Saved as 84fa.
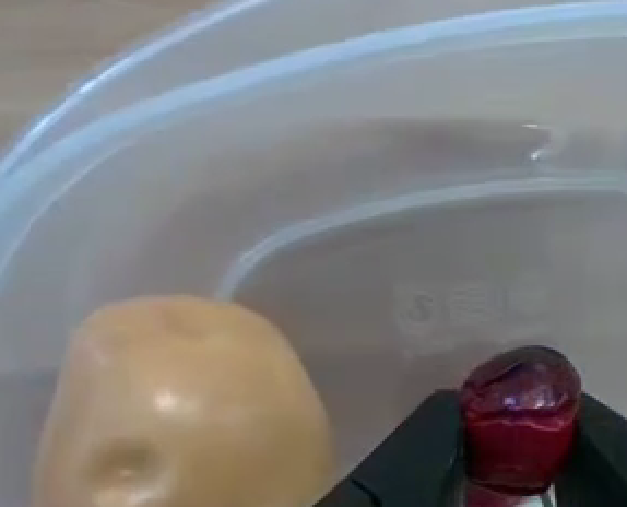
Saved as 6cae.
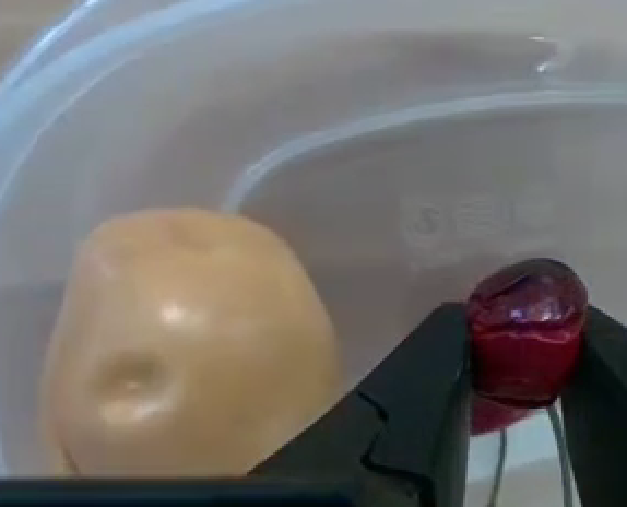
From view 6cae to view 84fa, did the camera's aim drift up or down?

up

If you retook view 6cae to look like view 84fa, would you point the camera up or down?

up

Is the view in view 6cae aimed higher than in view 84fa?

no

